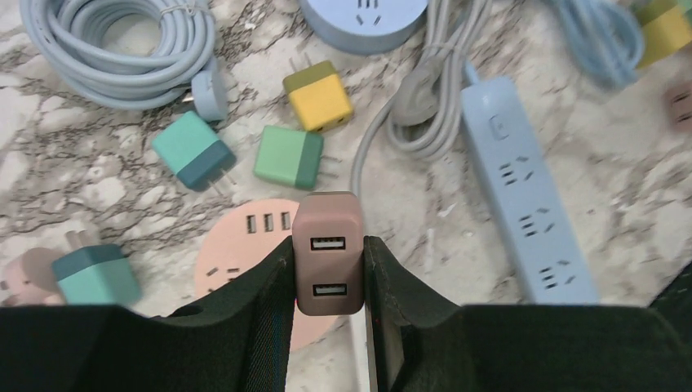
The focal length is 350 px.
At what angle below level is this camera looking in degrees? 82°
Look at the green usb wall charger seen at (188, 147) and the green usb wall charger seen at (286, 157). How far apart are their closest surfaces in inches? 0.7 inches
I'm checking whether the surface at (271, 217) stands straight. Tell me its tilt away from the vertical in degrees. 90°
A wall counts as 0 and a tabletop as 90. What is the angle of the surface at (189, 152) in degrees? 88°
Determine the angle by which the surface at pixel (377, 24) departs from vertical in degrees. 90°
